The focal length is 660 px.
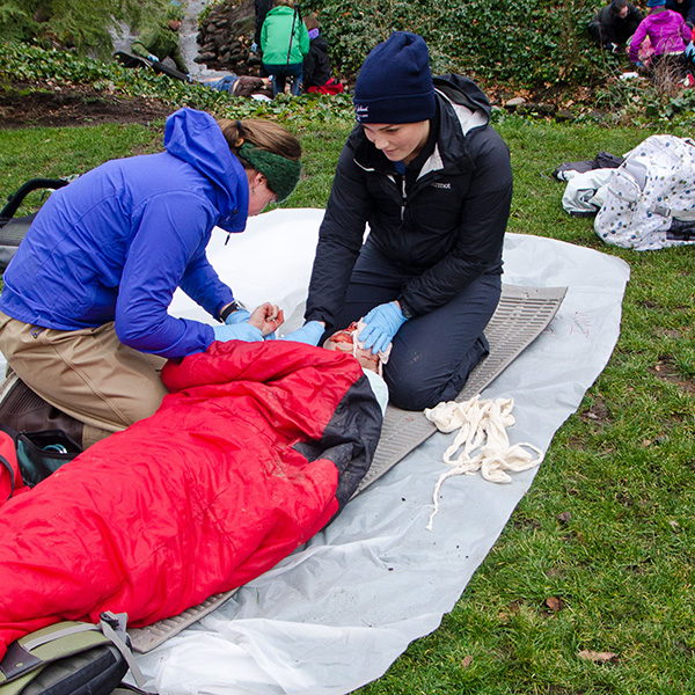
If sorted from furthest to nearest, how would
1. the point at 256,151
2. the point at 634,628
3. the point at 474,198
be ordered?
the point at 474,198 → the point at 256,151 → the point at 634,628

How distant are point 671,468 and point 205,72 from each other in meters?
13.0

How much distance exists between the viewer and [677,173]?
177 inches

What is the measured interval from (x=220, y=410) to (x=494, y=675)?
1.32 m

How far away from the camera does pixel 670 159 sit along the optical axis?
4.54 metres

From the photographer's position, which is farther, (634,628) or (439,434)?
(439,434)

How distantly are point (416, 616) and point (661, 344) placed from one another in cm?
229

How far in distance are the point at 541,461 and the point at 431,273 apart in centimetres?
110

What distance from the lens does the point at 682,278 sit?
14.0 feet

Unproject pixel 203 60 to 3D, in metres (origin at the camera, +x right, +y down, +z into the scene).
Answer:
(-3.05, -6.06, 14.05)

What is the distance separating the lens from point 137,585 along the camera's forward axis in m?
1.98

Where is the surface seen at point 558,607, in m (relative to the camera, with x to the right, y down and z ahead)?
(0.72, 0.89, 2.27)

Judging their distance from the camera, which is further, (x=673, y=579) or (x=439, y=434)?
(x=439, y=434)

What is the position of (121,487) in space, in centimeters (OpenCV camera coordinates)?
(-70, 43, 206)

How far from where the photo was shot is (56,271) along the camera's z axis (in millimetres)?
2639

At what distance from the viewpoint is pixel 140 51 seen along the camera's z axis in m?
11.3

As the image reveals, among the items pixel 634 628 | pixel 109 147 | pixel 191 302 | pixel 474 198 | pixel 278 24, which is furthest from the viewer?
pixel 278 24

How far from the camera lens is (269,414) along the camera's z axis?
260 cm

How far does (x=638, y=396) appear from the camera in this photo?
10.8ft

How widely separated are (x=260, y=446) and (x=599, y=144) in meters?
5.49

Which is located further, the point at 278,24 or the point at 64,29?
the point at 278,24

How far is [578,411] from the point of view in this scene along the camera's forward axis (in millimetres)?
3223

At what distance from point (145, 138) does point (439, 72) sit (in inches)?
251
